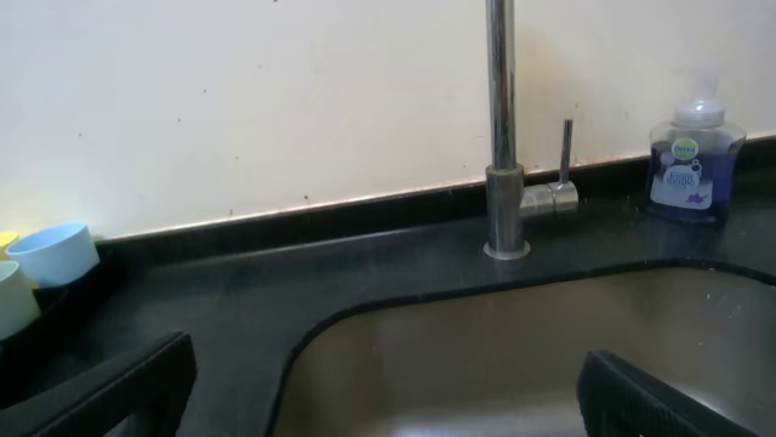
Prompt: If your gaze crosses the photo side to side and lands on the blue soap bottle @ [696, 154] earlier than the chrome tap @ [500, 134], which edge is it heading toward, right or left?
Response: left

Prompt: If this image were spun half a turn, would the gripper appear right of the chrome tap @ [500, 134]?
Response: yes

